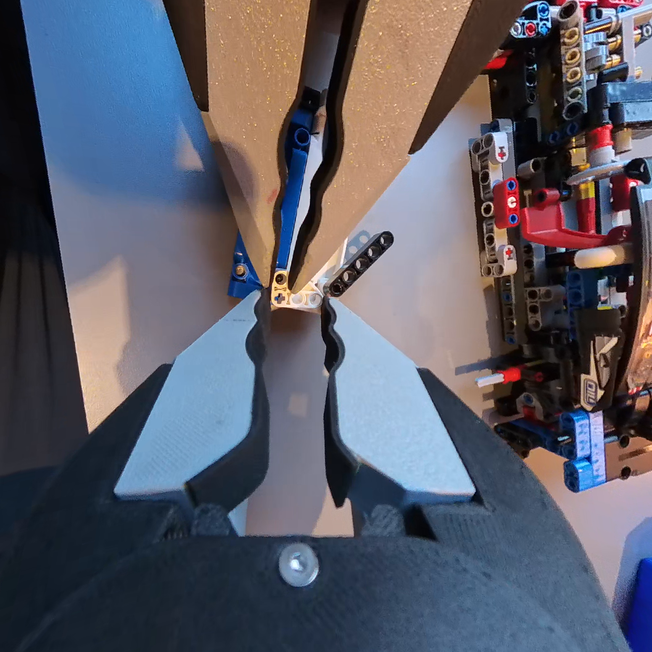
Prompt: farther from camera: the point at <624, 611> than the point at <344, 485>?
(a) Yes
(b) No
Response: (a)

Prompt: Which is the far one, the point at <473, 201> or the point at <83, 291>?
(a) the point at <473, 201>
(b) the point at <83, 291>
Response: (a)

Prompt: What is the depth value of the point at <315, 447>?
(a) 0.122 metres
(b) 0.177 metres
(c) 0.084 metres
Response: (b)

Prompt: Distance of the point at <116, 236> from the lens?
(a) 0.207 metres
(b) 0.141 metres
Response: (b)

